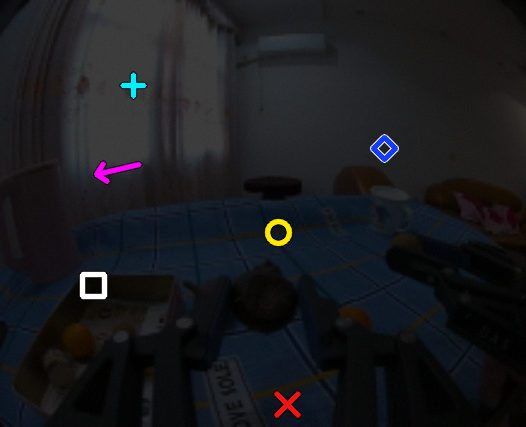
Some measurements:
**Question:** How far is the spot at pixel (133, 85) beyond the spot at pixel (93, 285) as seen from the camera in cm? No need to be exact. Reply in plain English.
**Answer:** Around 77 cm deeper.

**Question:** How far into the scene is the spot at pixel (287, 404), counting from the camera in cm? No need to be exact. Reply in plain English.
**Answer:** 12 cm from the camera.

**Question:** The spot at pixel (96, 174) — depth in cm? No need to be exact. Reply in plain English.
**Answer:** The spot at pixel (96, 174) sits about 88 cm away.

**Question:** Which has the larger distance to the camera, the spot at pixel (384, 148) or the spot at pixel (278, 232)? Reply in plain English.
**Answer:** The more distant is the spot at pixel (384, 148).

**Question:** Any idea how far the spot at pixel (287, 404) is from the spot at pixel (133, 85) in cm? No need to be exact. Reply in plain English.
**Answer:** I get 152 cm.

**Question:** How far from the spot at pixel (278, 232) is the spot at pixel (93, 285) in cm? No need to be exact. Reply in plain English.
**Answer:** About 36 cm.

